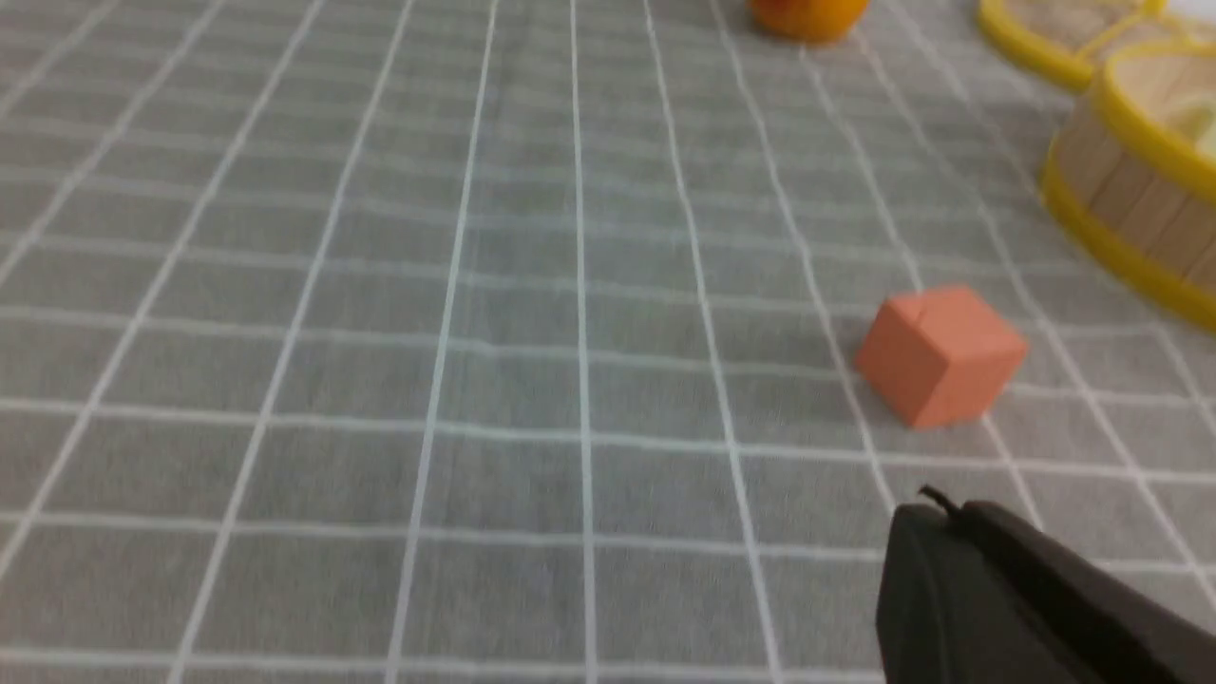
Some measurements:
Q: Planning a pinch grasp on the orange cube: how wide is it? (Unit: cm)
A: 5.3 cm
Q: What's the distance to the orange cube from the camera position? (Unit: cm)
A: 27.8 cm
